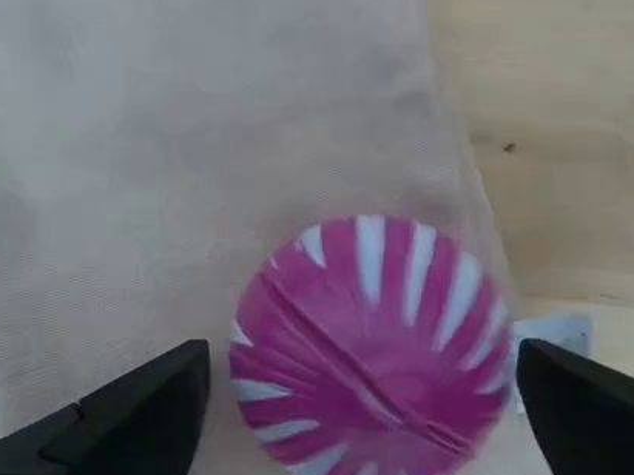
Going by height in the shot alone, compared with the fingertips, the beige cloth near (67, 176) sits higher.
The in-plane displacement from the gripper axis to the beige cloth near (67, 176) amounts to 0.069 meters to the left and 0.036 meters up.
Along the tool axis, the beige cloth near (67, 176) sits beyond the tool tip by 0.018 meters.
